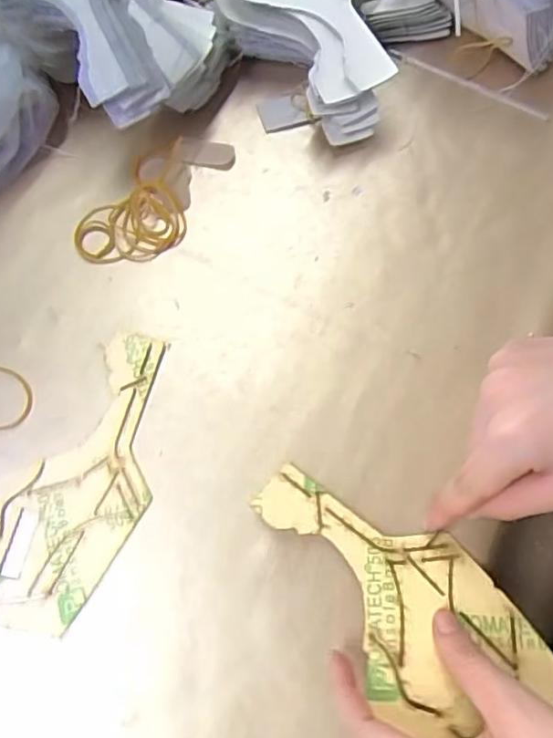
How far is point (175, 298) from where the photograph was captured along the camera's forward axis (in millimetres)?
377

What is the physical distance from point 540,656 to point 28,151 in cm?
43.0

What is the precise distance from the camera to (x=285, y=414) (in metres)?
0.348

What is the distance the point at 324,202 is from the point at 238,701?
0.292 metres

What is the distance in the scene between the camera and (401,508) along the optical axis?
32.8 cm

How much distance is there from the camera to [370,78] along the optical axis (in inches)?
14.87

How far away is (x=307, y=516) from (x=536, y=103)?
326 mm

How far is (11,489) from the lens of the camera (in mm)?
342

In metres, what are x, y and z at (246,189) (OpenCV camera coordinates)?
(-0.020, -0.124, 0.403)

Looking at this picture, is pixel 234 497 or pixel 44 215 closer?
pixel 234 497

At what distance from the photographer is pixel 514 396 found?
0.851ft

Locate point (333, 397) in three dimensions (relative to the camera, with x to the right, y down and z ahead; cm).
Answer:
(3.4, 1.6, 35.1)

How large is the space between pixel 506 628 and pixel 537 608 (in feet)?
0.138

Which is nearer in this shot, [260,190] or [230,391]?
[230,391]

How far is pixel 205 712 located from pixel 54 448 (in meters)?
0.158

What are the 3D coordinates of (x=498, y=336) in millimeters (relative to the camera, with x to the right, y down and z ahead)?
(134, -20, 356)

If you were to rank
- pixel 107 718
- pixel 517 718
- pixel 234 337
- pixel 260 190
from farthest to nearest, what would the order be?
pixel 260 190, pixel 234 337, pixel 107 718, pixel 517 718

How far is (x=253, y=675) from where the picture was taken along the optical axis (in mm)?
307

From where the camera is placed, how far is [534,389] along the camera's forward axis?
0.259 meters

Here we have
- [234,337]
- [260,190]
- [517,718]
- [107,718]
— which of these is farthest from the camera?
[260,190]

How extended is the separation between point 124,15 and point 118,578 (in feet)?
1.111

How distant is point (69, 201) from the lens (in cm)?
40.7

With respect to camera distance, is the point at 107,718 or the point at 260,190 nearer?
the point at 107,718
